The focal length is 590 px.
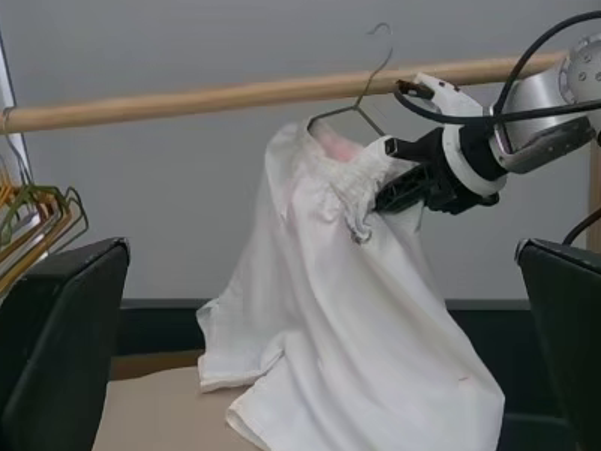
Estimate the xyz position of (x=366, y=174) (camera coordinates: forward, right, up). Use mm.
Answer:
(541, 58, 46)

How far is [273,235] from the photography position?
61.8 centimetres

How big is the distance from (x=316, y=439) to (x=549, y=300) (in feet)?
1.496

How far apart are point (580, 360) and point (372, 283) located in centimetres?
46.2

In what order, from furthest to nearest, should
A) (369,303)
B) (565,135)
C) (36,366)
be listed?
(369,303) → (565,135) → (36,366)

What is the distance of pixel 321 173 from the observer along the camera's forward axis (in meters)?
0.578

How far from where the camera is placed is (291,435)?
0.530 m

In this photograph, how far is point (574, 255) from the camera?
3.66 inches

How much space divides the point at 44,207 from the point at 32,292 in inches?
28.42

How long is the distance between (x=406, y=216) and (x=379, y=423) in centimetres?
18.3

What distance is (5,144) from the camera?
2.060ft

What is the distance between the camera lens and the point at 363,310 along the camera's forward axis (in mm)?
553

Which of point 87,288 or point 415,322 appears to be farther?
point 415,322

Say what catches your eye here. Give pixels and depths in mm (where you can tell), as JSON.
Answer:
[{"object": "wire hanger", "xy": [366, 89]}, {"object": "shorts", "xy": [345, 325], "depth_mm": 550}, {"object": "wooden rail", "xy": [236, 99], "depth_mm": 645}]

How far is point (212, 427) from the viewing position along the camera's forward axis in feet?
1.900

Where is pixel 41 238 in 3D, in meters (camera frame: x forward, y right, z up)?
(0.707, -0.319, -0.017)

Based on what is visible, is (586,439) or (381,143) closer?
(586,439)

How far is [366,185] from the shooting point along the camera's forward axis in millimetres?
539
